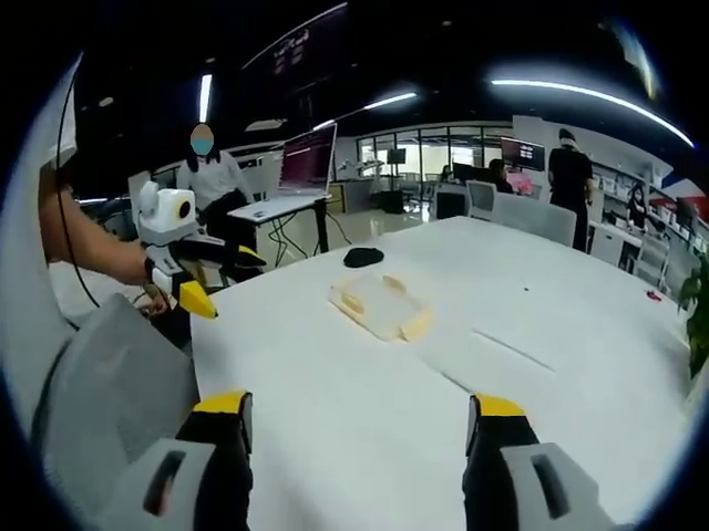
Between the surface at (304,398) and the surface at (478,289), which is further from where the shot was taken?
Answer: The surface at (478,289).
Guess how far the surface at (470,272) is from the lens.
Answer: 49.1 centimeters.
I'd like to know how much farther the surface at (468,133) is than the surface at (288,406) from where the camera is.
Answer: 369.3 centimeters.
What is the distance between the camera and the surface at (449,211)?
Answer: 357.2 centimeters.
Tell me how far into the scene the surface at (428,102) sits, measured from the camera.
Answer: 393.8 centimeters.
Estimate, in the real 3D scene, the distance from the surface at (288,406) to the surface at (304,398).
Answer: 2.1 centimeters.
